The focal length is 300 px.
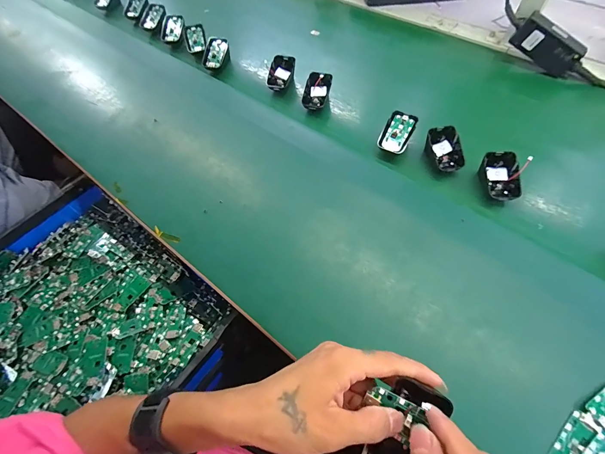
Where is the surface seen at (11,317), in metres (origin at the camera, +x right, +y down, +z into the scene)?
(-0.487, 0.152, 0.508)

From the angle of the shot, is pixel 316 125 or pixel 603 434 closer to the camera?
pixel 603 434

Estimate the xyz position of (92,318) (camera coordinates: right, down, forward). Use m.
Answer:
(-0.344, 0.150, 0.497)

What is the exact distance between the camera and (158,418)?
25.1 centimetres

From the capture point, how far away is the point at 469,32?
64.6cm

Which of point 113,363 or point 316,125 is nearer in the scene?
point 113,363

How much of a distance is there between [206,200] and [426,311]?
1.120 feet

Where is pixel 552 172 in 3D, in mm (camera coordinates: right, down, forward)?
(604, -131, 732)

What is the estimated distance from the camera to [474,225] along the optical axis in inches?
16.23

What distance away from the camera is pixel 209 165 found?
1.627 ft

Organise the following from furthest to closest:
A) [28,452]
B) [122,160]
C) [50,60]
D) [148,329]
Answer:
[50,60]
[122,160]
[148,329]
[28,452]

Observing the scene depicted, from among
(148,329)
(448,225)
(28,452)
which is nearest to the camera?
(28,452)

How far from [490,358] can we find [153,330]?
1.504 ft

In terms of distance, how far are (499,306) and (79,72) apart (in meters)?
0.930

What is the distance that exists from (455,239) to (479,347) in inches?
5.30

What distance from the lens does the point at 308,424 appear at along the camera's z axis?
20.6 centimetres

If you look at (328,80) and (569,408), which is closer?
(569,408)

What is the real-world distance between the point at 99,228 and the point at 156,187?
8.04 inches

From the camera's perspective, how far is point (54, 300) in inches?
20.72

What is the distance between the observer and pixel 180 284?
517 mm

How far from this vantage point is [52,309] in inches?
20.43

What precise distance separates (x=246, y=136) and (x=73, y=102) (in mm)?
405

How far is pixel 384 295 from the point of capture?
0.374 metres
